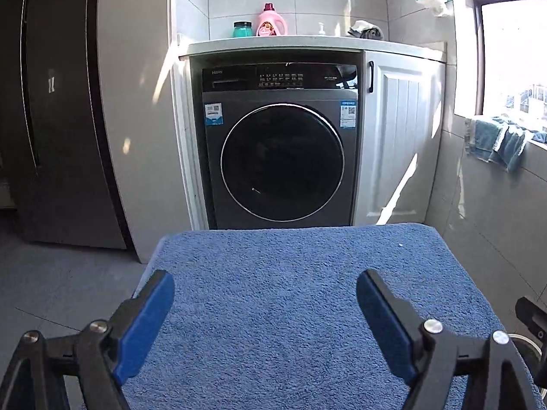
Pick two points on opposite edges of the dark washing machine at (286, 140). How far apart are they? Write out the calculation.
Physical span: about 60.5 cm
Edge pixels: (203, 142), (357, 140)
Span in the image = sqrt((357 - 203)^2 + (142 - 140)^2) = 154 px
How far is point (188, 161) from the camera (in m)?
1.021
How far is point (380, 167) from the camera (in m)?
1.063
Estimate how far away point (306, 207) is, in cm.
108.7
